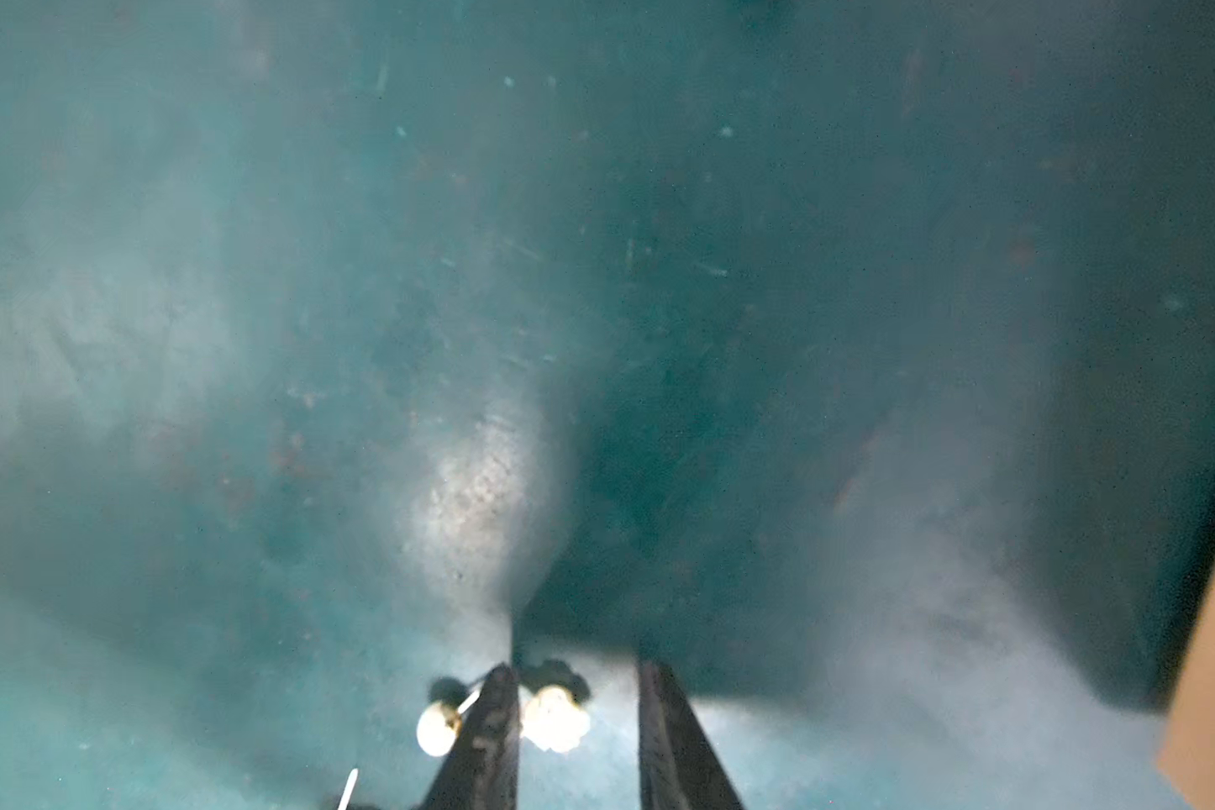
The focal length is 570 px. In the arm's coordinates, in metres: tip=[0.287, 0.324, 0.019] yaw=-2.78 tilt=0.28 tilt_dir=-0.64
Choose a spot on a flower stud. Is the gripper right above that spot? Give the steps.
Flower stud: pixel (556, 717)
Spot straight below the gripper: (589, 669)
Offset right in the picture ≈ -0.005 m
Offset up in the picture ≈ -0.009 m
Picture right, in the arm's axes = (cos(yaw), sin(yaw)) = (cos(-2.78), sin(-2.78)) = (-0.935, -0.354)
Picture up, in the arm's axes = (-sin(yaw), cos(yaw)) = (0.354, -0.935)
Move = offset right × picture right + offset up × picture up = -0.005 × (-0.935, -0.354) + (-0.009) × (0.354, -0.935) = (0.001, 0.010) m
Goal = tip + move = (0.287, 0.324) + (0.001, 0.010) = (0.288, 0.334) m
Distance to move = √(0.001² + 0.010²) = 0.010 m
Lined up (within 0.02 m)? 0.010 < 0.02, so yes
